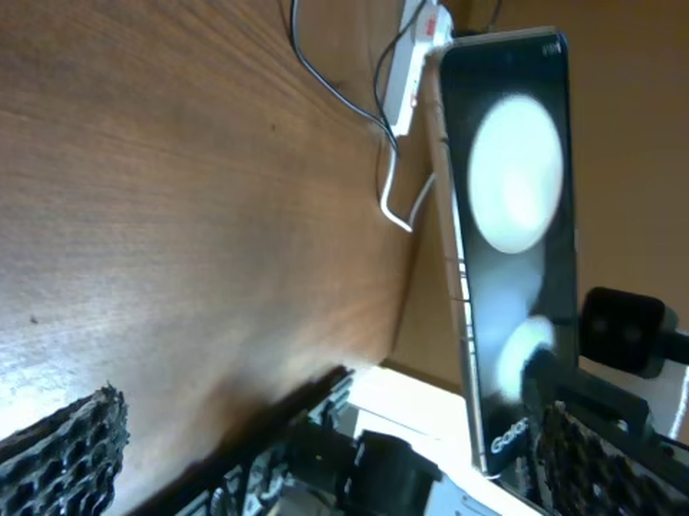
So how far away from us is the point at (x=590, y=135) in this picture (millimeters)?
852 millimeters
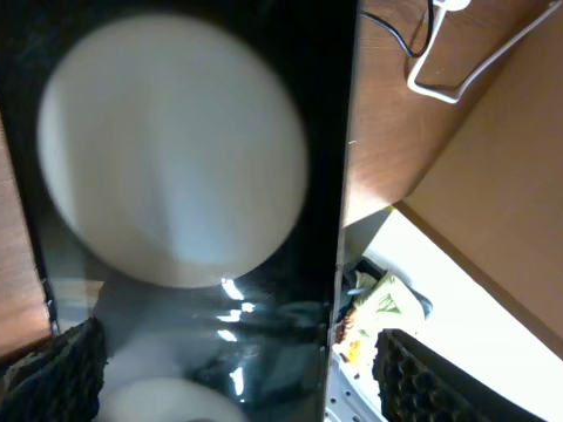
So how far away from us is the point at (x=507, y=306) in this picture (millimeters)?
787 millimeters
